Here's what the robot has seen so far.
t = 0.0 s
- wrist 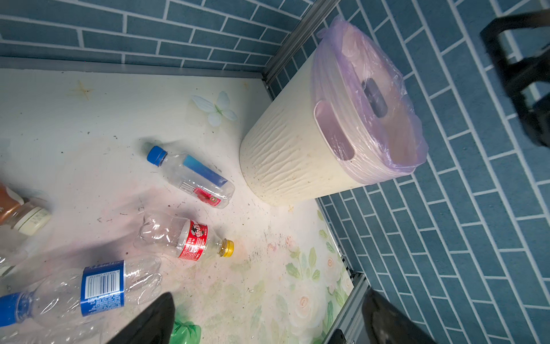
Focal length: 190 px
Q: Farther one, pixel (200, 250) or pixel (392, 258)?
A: pixel (392, 258)
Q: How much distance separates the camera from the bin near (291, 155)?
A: 350mm
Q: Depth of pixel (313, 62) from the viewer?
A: 285mm
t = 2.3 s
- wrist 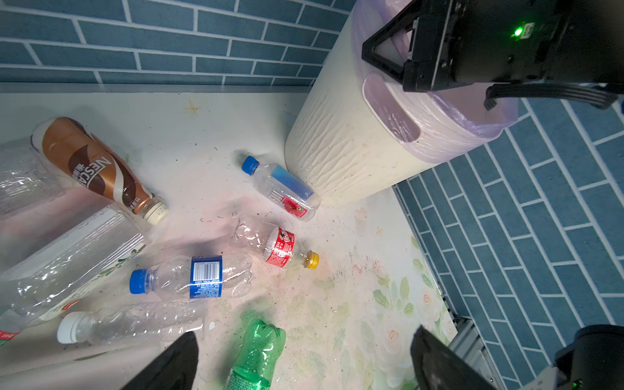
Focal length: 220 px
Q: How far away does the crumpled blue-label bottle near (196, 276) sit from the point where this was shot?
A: 303mm
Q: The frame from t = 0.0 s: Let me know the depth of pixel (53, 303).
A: 251mm
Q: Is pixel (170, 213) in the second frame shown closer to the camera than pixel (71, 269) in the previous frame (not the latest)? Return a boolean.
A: false
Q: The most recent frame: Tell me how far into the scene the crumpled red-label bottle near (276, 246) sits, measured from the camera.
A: 363mm
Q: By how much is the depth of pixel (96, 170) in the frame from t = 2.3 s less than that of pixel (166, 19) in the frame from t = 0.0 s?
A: 74mm
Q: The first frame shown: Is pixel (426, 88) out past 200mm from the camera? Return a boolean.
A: true
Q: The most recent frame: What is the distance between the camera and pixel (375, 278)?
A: 513mm
